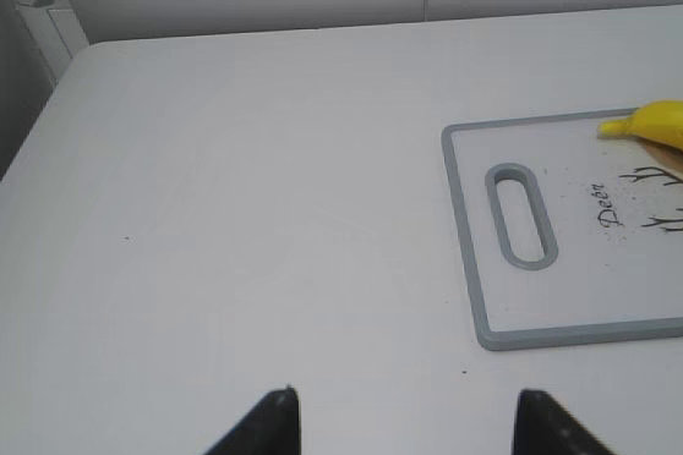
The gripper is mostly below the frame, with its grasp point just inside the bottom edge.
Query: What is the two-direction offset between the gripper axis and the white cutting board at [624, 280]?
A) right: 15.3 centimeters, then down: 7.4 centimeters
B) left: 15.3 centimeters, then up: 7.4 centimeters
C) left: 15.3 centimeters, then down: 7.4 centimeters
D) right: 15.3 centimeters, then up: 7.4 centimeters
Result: A
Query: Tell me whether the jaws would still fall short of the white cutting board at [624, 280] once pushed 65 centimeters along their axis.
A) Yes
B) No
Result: B
